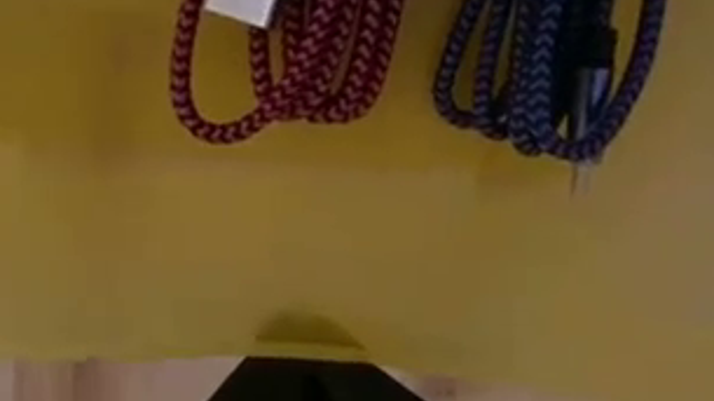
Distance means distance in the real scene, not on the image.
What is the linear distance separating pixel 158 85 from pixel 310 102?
3.2 centimetres

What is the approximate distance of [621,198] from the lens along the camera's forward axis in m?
0.17

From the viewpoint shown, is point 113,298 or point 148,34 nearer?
point 148,34

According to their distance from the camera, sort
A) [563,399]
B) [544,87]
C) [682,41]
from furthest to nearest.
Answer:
[563,399] > [682,41] > [544,87]

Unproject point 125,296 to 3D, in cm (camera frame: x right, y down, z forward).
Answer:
(-5.1, 2.1, 16.0)

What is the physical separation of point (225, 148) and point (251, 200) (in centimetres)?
1.2

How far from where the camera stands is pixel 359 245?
161 millimetres

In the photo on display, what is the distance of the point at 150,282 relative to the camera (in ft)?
0.52

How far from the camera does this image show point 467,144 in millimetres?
155

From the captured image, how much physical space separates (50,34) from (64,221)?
39 mm

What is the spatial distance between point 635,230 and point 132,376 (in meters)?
0.12

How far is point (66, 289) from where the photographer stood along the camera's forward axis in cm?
15.7

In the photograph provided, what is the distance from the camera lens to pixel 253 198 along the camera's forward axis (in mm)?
153

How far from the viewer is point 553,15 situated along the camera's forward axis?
130 millimetres

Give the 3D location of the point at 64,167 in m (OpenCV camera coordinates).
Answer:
(-0.059, -0.007, 0.146)

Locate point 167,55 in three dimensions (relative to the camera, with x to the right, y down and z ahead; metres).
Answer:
(-0.036, -0.027, 0.140)

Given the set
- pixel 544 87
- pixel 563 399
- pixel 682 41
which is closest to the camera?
pixel 544 87

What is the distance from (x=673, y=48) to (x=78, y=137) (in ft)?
0.38

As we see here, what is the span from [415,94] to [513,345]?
0.06m

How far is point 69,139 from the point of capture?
5.65 inches

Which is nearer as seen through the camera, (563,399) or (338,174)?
(338,174)

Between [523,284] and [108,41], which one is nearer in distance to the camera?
[108,41]

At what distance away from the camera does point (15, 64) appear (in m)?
0.14
